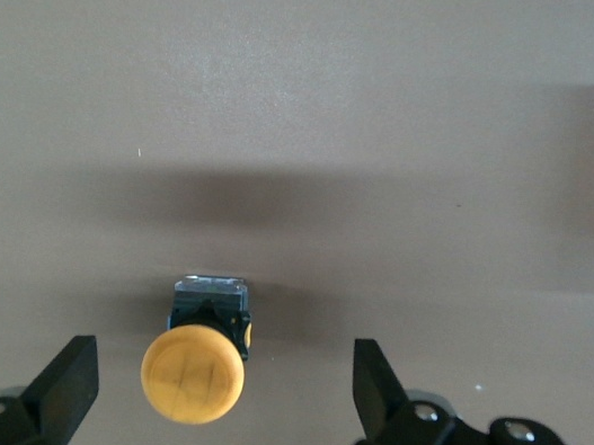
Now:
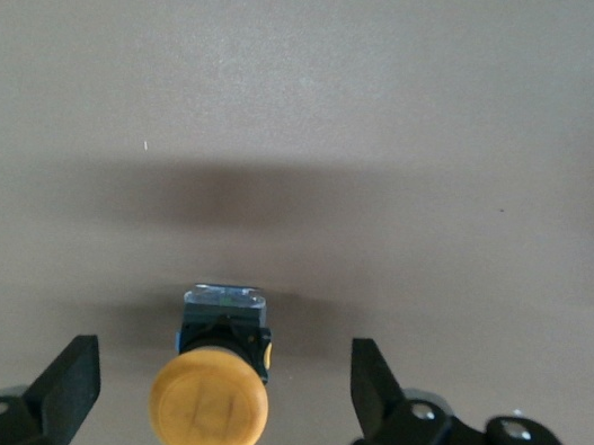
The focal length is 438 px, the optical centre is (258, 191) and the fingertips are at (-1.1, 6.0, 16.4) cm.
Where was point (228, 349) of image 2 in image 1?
[210, 327]
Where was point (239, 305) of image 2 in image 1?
[223, 292]
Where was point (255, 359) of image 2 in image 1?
[236, 338]
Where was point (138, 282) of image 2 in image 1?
[134, 274]
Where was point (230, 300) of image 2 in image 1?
[215, 288]
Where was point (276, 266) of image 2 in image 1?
[258, 259]
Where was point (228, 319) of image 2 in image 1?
[212, 303]
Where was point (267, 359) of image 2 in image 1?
[248, 338]
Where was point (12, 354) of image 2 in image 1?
[20, 342]
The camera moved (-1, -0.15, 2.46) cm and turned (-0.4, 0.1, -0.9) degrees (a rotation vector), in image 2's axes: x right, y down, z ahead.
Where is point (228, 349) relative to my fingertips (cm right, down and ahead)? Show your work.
Match in image 1: (210, 327)
Lens distortion: small
Without the rotation = (210, 327) rotated by (0.4, -0.1, 0.9) degrees = (207, 323)
Disparity in y = 323 - 349 = -26 px
Pixels from centre = 323 - 191 = 132 px
Depth = (focal length * move down - pixels from centre * move ahead) / disparity = (438 * (-0.15) - 132 * 2.46) / (-26) = (-65.7 - 324.72) / (-26) = -390.42 / (-26) = 15.0 cm
Right of the camera = (x - centre x) * depth / focal length = (228 - 258) * 15.0 / 438 = -1.0 cm
Down from the camera = (y - centre y) * depth / focal length = (349 - 191) * 15.0 / 438 = 5.4 cm
From the fingertips = (right, down, depth) - fingertips = (-1.0, 5.4, 15.0) - (-1.1, 6.0, 16.4) = (0.1, -0.6, -1.4) cm
If I closed now, would that point be between the fingertips? yes
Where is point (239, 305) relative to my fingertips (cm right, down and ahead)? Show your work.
Match in image 1: (223, 292)
Lens distortion: small
Without the rotation = (223, 292) rotated by (0.4, -0.1, 0.9) degrees = (221, 288)
Disparity in x = 221 - 239 = -18 px
Pixels from centre = 221 - 258 = -37 px
Depth = (focal length * move right - pixels from centre * move ahead) / disparity = (438 * (-1) - (-37) * 2.46) / (-18) = (-438 - (-91.02)) / (-18) = -346.98 / (-18) = 19.3 cm
Right of the camera = (x - centre x) * depth / focal length = (239 - 258) * 19.3 / 438 = -0.8 cm
Down from the camera = (y - centre y) * depth / focal length = (305 - 191) * 19.3 / 438 = 5.0 cm
From the fingertips = (right, down, depth) - fingertips = (-0.8, 5.0, 19.3) - (-1.1, 6.0, 16.4) = (0.3, -1.0, 2.9) cm
If I closed now, would that point be between the fingertips? no
